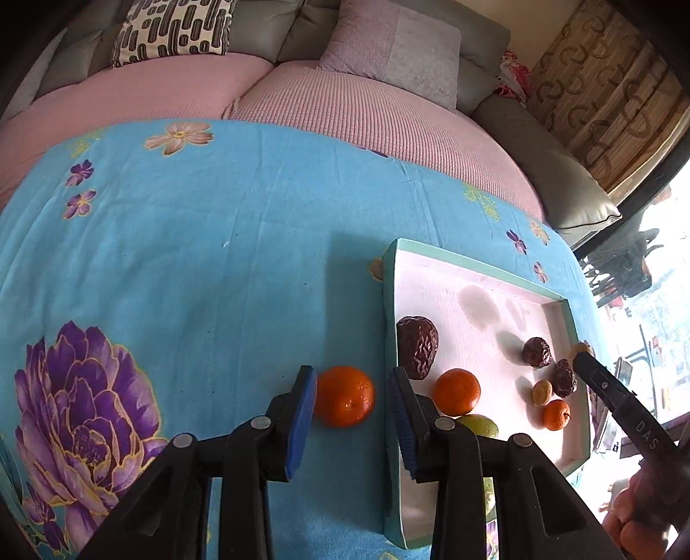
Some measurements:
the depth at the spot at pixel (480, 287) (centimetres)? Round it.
27 centimetres
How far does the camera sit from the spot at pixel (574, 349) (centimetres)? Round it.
27 centimetres
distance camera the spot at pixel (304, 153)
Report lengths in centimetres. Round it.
27 centimetres
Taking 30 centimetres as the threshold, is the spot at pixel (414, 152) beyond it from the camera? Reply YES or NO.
YES
